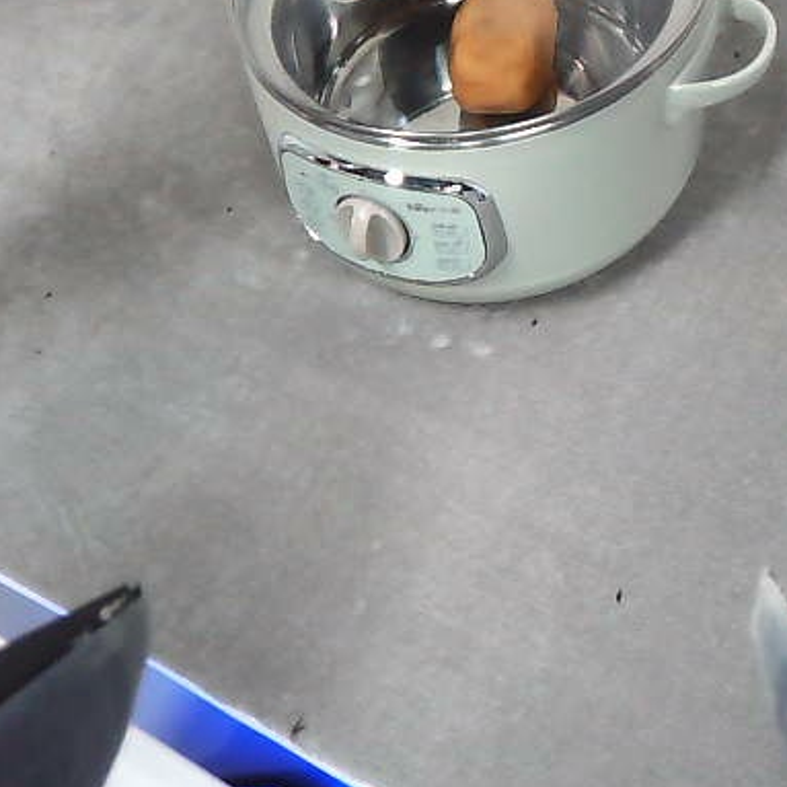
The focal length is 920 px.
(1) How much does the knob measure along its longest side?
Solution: 39 millimeters
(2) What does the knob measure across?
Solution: 27 millimeters
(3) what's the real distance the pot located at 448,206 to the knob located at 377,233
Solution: 40 millimeters
